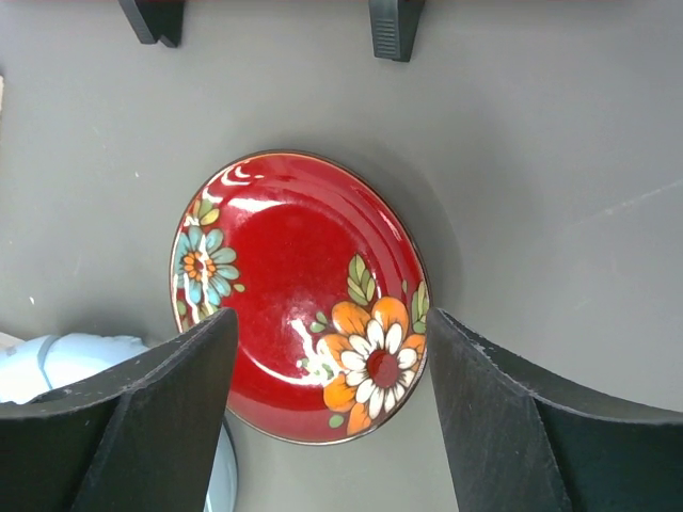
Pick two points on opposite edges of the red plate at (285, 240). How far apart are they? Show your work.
Actual size ~ 15.4 cm
Edge pixels: (223, 170), (382, 423)
Size in the image = sqrt((382 - 223)**2 + (423 - 170)**2) = 299 px
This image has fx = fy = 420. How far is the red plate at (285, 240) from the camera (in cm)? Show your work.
Distance = focal length * actual size / size in the image = 420 * 15.4 / 299 = 21.6 cm
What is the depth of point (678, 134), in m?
0.159
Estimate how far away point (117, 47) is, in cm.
26.8
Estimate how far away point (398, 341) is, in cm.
20.5
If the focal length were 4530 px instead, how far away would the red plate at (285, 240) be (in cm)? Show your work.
Distance = focal length * actual size / size in the image = 4530 * 15.4 / 299 = 233.3 cm
